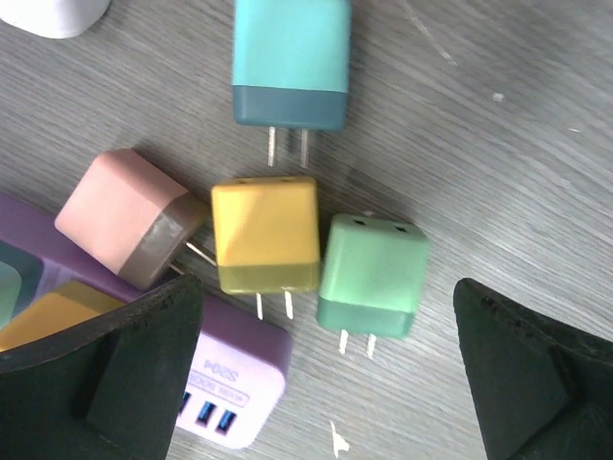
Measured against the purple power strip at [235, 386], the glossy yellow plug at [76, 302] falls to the left in the image.
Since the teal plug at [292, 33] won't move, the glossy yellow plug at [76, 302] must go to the right in the image to meet it.
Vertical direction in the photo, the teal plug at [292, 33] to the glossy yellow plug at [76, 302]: down.
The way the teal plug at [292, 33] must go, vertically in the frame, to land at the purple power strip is down.
